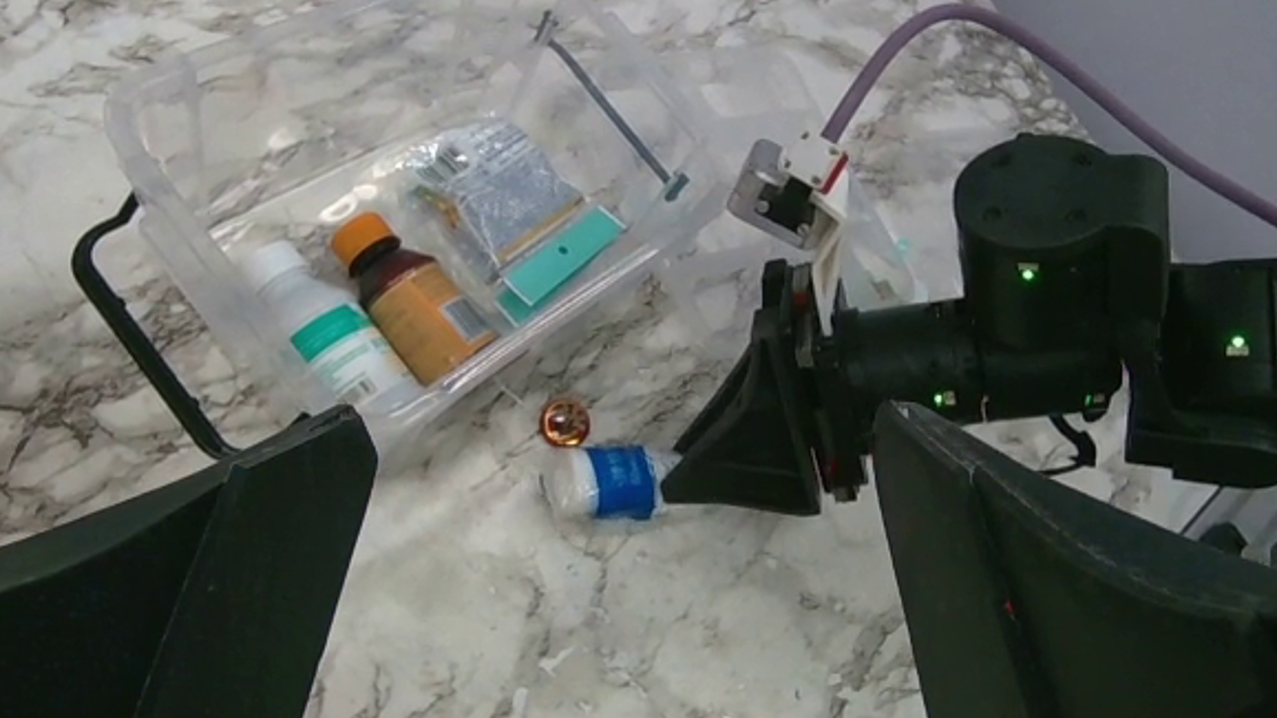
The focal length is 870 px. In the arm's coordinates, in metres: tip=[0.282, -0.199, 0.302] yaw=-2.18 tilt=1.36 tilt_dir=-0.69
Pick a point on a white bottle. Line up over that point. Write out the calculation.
White bottle: pixel (323, 336)
Where the gripper would land: (398, 623)
Error right in the image ~ -0.053 m
Error up in the image ~ 0.111 m
Image right, in the arm's axes = (cos(yaw), sin(yaw)) = (cos(-2.18), sin(-2.18)) = (-0.572, -0.820)
Image up, in the arm's axes = (-sin(yaw), cos(yaw)) = (0.820, -0.572)
Move = error right * image right + error up * image up = -0.053 * (-0.572, -0.820) + 0.111 * (0.820, -0.572) = (0.121, -0.020) m
Goal = tip + move = (0.282, -0.199) + (0.121, -0.020) = (0.403, -0.219) m
Length of the move = sqrt(0.121**2 + (-0.020)**2) = 0.123 m
Lined up before moving (within 0.02 m)? 0.123 >= 0.02, so no
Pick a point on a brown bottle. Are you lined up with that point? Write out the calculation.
Brown bottle: pixel (414, 299)
Where the gripper would land: (398, 623)
Error right in the image ~ -0.017 m
Error up in the image ~ 0.136 m
Image right, in the arm's axes = (cos(yaw), sin(yaw)) = (cos(-2.18), sin(-2.18)) = (-0.572, -0.820)
Image up, in the arm's axes = (-sin(yaw), cos(yaw)) = (0.820, -0.572)
Move = error right * image right + error up * image up = -0.017 * (-0.572, -0.820) + 0.136 * (0.820, -0.572) = (0.121, -0.064) m
Goal = tip + move = (0.282, -0.199) + (0.121, -0.064) = (0.403, -0.263) m
Length of the move = sqrt(0.121**2 + (-0.064)**2) = 0.137 m
Lined up (within 0.02 m)? 0.137 >= 0.02, so no
